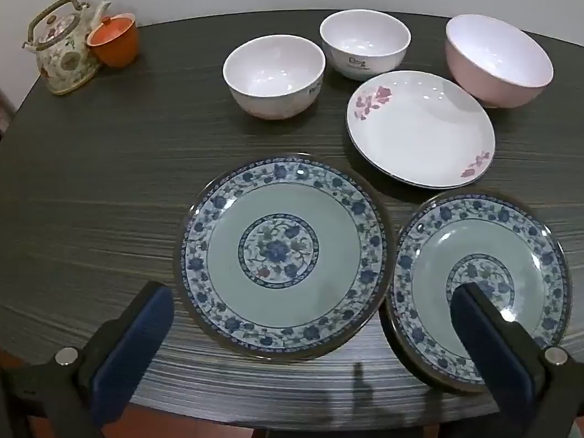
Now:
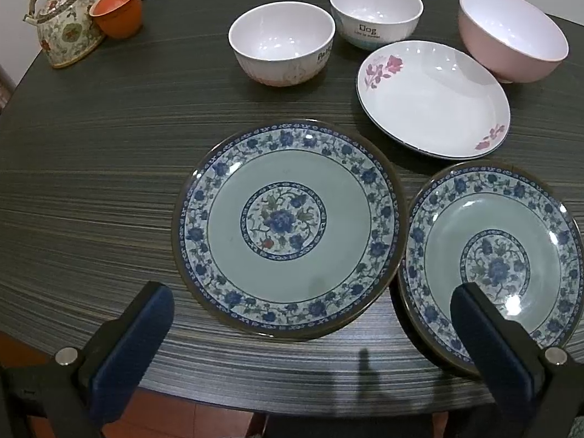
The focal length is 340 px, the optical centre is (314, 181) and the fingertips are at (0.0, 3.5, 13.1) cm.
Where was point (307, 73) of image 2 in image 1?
[299, 107]
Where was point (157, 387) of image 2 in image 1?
[161, 406]
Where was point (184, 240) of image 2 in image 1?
[185, 270]
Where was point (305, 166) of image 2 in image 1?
[298, 199]
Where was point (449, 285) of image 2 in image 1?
[436, 307]
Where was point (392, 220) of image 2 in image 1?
[380, 249]
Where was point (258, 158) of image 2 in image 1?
[253, 191]
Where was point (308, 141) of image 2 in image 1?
[301, 175]
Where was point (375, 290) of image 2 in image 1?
[365, 314]
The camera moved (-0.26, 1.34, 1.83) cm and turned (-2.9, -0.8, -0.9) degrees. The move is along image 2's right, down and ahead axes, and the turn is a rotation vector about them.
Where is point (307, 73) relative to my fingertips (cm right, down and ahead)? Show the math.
Same point in image 1: (299, 107)
Lens distortion: too large to triangulate
Depth by eye ≈ 33.4 cm
Right of the camera ≈ -0.7 cm
Down from the camera ≈ -11.0 cm
From the fingertips = (right, down, depth) - fingertips = (-0.7, -11.0, 33.4) - (0.0, 3.5, 13.1) = (-0.7, -14.5, 20.3) cm
Between the fingers? no
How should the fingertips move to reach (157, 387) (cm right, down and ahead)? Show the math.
Same point in image 1: (161, 406)
Lens distortion: too large to triangulate
Depth by eye ≈ 21.9 cm
Right of the camera ≈ -12.9 cm
Down from the camera ≈ 17.0 cm
From the fingertips = (right, down, depth) - fingertips = (-12.9, 17.0, 21.9) - (0.0, 3.5, 13.1) = (-12.9, 13.5, 8.8) cm
Between the fingers? no
